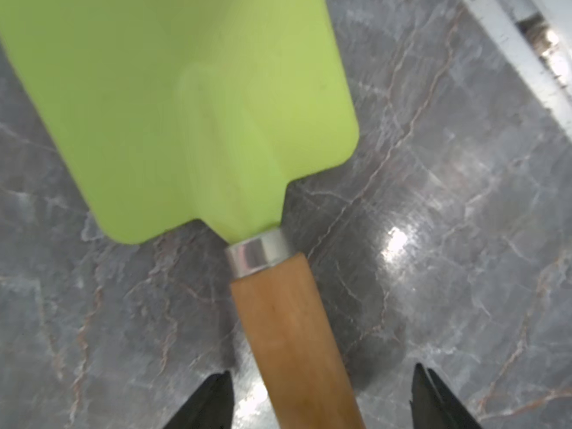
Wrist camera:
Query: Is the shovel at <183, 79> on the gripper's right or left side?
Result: left
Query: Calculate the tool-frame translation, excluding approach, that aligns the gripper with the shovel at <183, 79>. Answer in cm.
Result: 3.4 centimetres to the left, 8.7 centimetres up
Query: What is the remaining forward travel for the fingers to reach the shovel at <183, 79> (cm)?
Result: 1.9 centimetres
